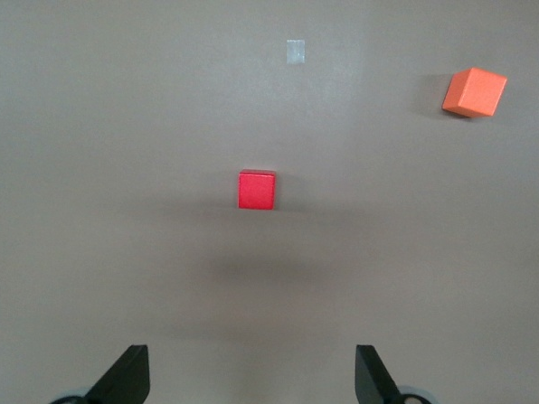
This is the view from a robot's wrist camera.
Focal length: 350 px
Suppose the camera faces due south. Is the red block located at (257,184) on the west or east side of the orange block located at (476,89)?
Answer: east
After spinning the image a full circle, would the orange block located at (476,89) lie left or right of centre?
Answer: right
